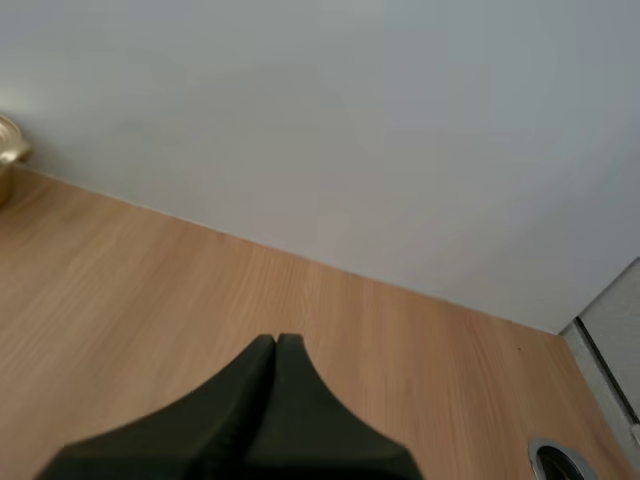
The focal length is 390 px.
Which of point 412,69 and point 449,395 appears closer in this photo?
point 412,69

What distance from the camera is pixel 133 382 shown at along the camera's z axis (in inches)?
14.07

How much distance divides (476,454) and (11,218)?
59.7cm

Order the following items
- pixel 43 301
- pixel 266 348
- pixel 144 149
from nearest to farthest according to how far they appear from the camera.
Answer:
pixel 266 348 < pixel 43 301 < pixel 144 149

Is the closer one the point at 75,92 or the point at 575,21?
the point at 575,21

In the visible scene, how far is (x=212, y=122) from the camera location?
0.46 m

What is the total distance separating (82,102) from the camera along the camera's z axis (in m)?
0.47

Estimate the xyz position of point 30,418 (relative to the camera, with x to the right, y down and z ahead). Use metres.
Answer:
(-0.237, 0.142, 0.311)

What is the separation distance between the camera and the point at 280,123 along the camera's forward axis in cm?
45.4

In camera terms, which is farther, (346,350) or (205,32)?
(346,350)

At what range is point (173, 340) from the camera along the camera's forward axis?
0.40m

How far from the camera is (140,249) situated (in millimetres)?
486

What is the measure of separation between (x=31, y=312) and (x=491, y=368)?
53.7 centimetres

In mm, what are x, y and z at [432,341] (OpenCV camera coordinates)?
(146, 130, 515)

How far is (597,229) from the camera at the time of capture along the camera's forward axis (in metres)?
0.49

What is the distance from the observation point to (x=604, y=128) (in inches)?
16.55

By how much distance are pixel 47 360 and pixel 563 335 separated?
68.0 cm

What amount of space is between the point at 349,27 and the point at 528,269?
39.7 cm

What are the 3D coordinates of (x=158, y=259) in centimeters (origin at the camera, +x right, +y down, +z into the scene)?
(-20.5, 1.9, 48.2)

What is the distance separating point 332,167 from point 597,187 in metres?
0.32

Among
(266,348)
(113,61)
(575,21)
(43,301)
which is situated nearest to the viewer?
(266,348)

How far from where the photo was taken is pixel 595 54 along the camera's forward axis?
379 mm

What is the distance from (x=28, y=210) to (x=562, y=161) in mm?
650
